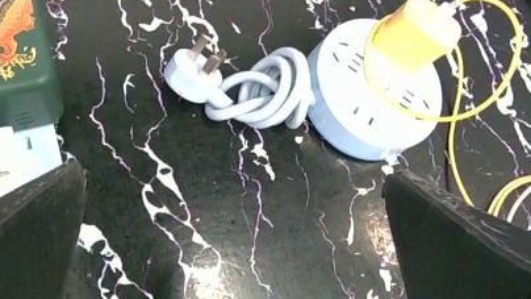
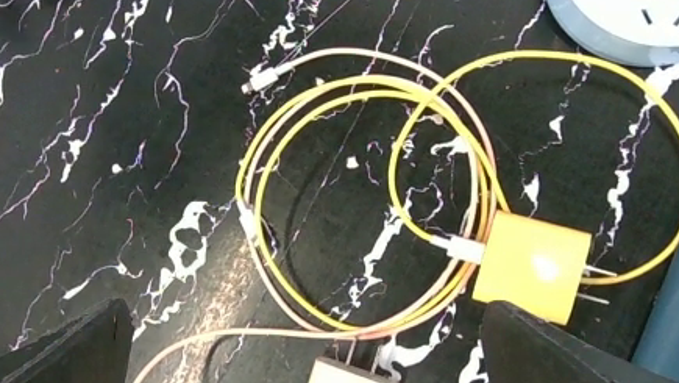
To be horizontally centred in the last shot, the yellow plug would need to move left.
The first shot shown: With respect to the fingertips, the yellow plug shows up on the right side of the frame.
